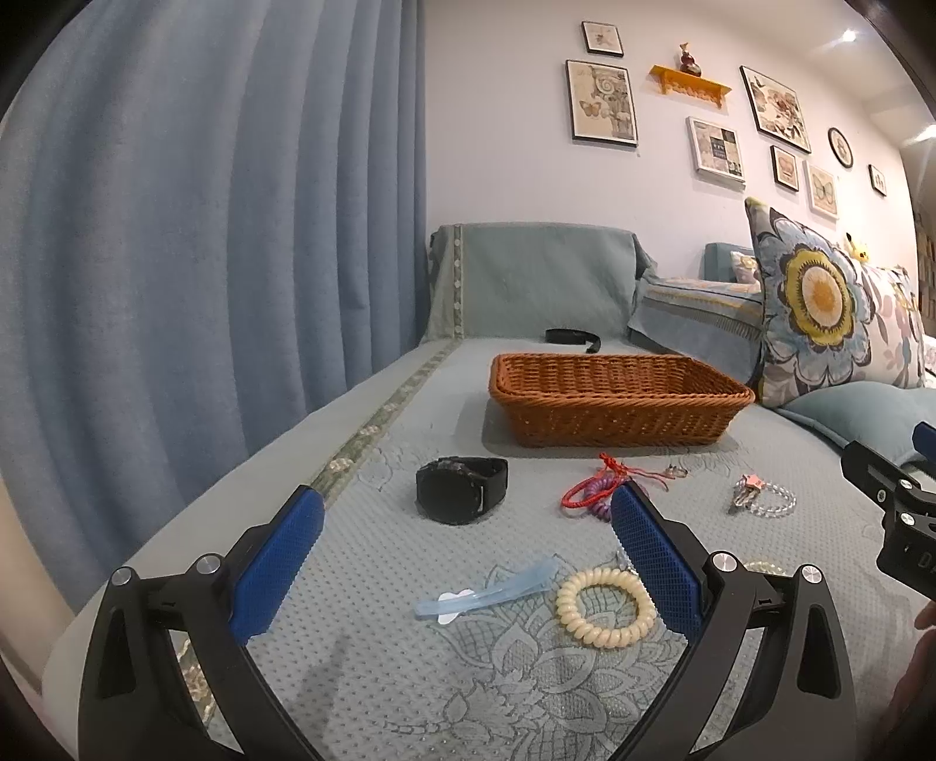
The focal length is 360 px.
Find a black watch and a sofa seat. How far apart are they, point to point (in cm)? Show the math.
Black watch: at (463, 487), depth ≈ 23.7 cm
Sofa seat: at (374, 655), depth ≈ 13.5 cm
Difference across the image ≈ 7.6 cm
Depth difference = 23.7 − 13.5 = 10.2 cm
Straight-line distance = √(difference across the image² + depth difference²) = √(7.6² + 10.2²) = 12.7 cm
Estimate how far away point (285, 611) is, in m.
0.15
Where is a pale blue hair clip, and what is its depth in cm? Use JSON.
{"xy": [490, 594], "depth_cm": 17.5}
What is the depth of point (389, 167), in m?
0.88
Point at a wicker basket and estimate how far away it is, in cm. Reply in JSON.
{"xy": [615, 403], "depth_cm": 30.0}
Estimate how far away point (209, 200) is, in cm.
33.8
